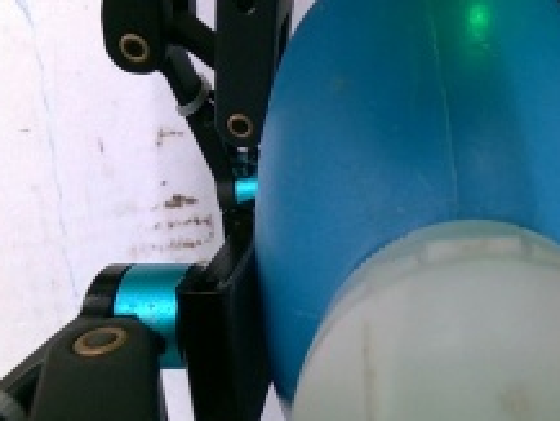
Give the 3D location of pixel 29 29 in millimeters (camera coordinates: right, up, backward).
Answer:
(-120, 88, -304)

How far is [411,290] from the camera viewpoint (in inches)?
2.29

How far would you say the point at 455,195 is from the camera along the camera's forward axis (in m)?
0.07

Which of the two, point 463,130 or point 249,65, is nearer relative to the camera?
point 463,130

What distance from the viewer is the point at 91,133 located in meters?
0.30

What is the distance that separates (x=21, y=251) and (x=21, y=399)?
0.26m

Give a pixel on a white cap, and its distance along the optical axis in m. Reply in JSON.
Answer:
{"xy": [486, 391], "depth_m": 0.051}

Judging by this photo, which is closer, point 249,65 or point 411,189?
point 411,189

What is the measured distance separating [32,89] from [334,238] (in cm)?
27.3

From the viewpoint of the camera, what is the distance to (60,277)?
31.5 cm

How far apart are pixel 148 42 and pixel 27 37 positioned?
0.730ft

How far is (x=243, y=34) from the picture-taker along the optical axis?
0.346 feet

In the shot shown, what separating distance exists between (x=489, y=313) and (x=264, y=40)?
7.0 cm

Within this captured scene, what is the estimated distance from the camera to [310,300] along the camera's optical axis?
0.08 m

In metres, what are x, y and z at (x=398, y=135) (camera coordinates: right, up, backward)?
(0.015, 0.010, -0.071)

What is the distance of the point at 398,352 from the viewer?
5.6 cm

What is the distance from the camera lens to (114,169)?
0.990 feet

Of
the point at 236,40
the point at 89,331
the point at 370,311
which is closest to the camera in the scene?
the point at 370,311

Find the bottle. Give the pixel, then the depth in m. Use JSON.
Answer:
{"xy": [447, 133], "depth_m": 0.069}
